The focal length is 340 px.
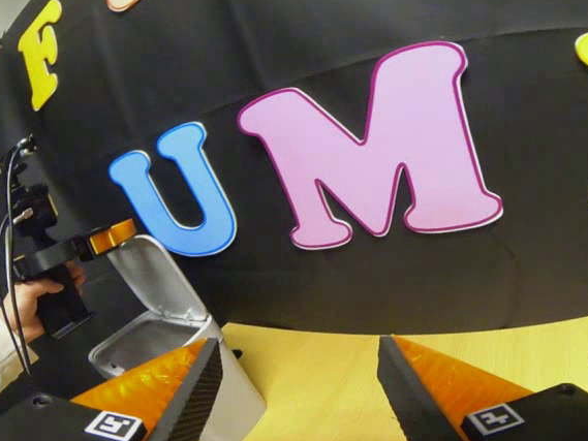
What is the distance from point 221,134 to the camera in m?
0.589

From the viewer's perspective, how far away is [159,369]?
11.7 centimetres

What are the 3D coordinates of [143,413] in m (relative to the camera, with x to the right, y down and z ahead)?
(-0.048, 0.072, 0.083)

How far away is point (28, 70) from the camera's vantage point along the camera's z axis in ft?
2.217

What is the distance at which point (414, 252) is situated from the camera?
0.557m

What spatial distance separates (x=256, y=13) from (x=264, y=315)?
76.2cm

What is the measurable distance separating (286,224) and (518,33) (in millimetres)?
549

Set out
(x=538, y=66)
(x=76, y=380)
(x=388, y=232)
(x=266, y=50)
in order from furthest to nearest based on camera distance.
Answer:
(x=76, y=380)
(x=388, y=232)
(x=266, y=50)
(x=538, y=66)

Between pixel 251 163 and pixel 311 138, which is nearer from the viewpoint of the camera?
pixel 311 138

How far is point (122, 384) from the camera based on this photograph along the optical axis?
100 millimetres

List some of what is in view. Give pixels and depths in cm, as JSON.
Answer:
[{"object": "light wooden tabletop", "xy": [341, 432], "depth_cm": 49.8}, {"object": "black cloth wall", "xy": [351, 287], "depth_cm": 65.8}]

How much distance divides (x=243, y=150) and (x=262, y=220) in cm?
16.1

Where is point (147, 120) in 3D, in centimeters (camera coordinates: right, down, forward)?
(-31.6, -24.1, 63.8)

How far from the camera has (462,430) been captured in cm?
6.9

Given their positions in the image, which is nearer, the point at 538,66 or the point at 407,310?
the point at 538,66

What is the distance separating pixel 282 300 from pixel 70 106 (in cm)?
80.1

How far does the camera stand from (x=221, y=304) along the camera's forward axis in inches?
34.32

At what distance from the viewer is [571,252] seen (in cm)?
43.0
